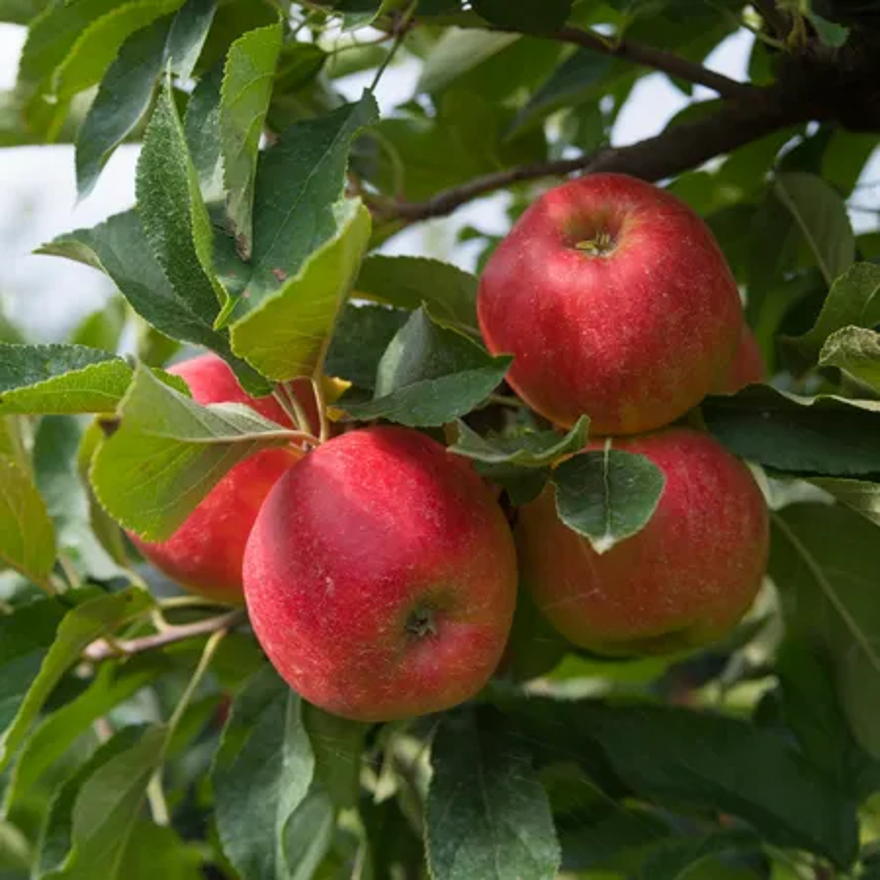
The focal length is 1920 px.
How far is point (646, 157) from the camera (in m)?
0.648
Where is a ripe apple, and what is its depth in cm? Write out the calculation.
Position in the image: (382, 575)
Edges: (362, 431), (397, 716)
Apparent size = √((397 - 362)² + (716 - 431)²) = 287 px
Real size ≈ 7.7 cm
Distance = focal length · real size / apparent size = 1920 · 7.7 / 287 = 51.5 cm
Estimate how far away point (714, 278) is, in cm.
54.4
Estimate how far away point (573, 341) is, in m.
0.535
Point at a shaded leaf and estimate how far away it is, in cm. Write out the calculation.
Position in the image: (245, 122)
Edges: (239, 253), (255, 30)
Apparent size = √((255 - 239)² + (253 - 30)²) = 224 px
Real size ≈ 5.8 cm
Distance = focal length · real size / apparent size = 1920 · 5.8 / 224 = 49.7 cm
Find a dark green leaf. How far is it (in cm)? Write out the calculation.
Position in the image: (176, 214)
Edges: (159, 96), (206, 321)
Apparent size = √((206 - 159)² + (321 - 96)²) = 230 px
Real size ≈ 6.1 cm
Distance = focal length · real size / apparent size = 1920 · 6.1 / 230 = 50.9 cm
